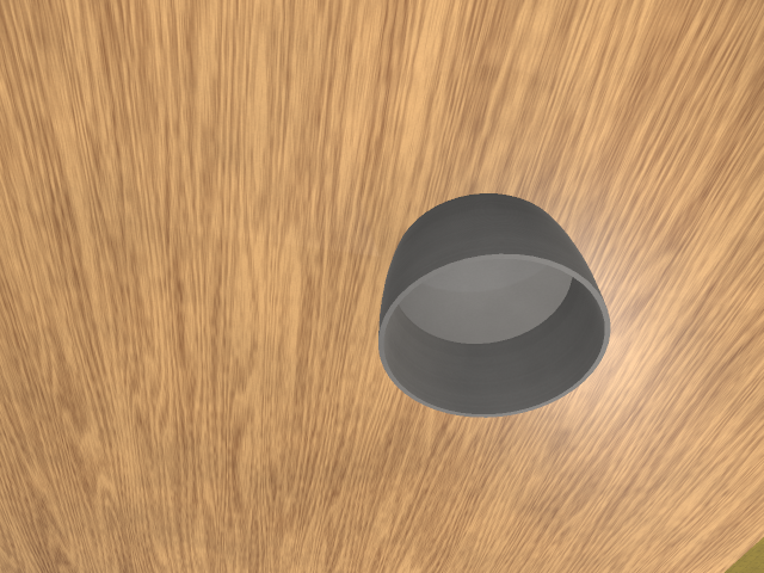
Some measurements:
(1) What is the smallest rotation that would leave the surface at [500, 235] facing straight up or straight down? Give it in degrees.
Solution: 88
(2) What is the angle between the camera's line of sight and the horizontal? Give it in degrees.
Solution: 50
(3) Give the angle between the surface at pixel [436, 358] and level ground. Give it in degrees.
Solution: 83
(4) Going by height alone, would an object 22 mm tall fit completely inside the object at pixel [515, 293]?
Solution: yep
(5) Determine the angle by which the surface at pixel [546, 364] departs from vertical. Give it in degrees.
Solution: 4
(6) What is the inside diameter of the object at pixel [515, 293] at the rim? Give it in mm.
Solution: 83
